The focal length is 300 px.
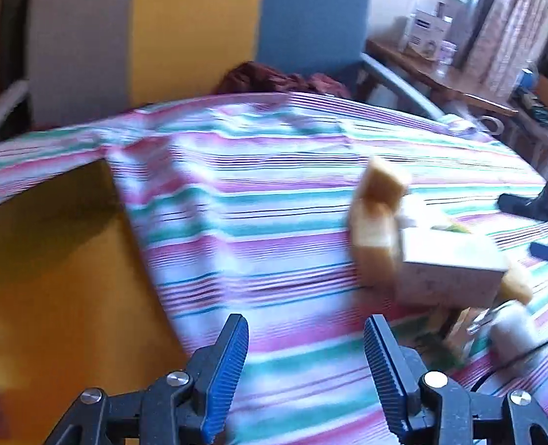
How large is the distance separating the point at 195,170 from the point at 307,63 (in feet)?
2.36

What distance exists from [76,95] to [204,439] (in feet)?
3.21

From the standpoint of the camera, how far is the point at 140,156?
344 millimetres

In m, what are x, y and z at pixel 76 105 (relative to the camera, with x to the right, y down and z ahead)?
(-0.610, -0.363, 0.727)

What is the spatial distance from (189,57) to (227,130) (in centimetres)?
53.7

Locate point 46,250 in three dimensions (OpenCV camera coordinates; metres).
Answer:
(-0.227, 0.023, 0.235)

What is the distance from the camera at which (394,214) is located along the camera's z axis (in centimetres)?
27.3

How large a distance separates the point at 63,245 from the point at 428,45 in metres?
1.30

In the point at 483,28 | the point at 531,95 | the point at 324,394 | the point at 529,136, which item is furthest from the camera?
the point at 529,136

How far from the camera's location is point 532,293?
22.9cm

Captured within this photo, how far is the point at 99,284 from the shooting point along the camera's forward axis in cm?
22.3

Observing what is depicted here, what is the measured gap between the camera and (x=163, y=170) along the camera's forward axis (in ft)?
1.05

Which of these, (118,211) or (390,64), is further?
(390,64)

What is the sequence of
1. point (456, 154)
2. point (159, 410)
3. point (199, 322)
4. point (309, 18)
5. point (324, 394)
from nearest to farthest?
point (159, 410)
point (324, 394)
point (199, 322)
point (456, 154)
point (309, 18)

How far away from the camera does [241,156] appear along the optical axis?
368mm

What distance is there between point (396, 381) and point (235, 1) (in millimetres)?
929

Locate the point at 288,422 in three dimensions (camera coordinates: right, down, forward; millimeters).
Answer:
(7, 133, 169)

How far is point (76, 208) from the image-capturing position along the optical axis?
0.27 meters

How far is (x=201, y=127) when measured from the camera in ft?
1.25

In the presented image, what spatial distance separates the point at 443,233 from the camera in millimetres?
242

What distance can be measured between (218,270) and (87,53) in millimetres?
845

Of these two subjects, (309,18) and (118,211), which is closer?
(118,211)

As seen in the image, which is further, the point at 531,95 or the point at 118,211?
the point at 531,95
